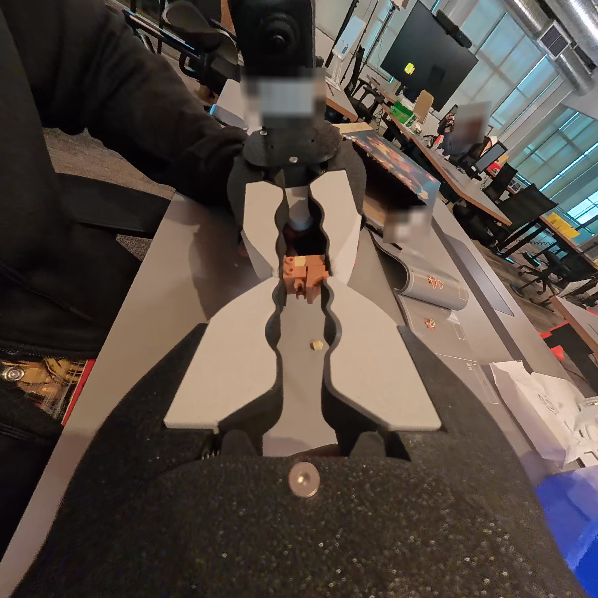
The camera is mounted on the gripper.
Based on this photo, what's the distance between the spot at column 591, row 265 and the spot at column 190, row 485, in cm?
491.3

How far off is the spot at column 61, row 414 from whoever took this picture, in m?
0.183

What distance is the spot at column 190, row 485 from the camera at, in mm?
49

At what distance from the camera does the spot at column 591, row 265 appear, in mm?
3232

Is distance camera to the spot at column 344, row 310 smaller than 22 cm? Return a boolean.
True

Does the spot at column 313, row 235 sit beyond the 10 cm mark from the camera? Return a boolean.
True

